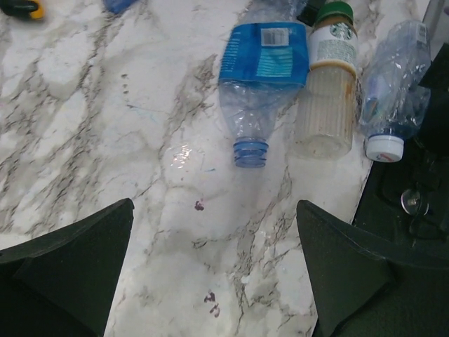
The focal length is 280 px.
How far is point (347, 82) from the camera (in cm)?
25.6
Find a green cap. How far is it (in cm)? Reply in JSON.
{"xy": [339, 10], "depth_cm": 28.3}
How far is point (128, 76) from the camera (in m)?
0.28
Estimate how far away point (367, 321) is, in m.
0.07
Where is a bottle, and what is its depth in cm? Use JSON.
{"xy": [326, 107], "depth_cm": 24.9}
